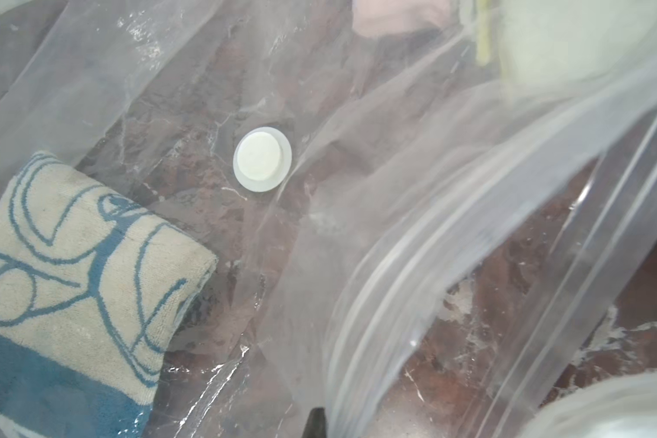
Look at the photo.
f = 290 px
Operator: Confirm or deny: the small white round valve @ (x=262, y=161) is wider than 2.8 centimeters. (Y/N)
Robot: Y
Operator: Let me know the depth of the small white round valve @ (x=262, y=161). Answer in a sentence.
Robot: The small white round valve @ (x=262, y=161) sits 27.1 centimeters from the camera.
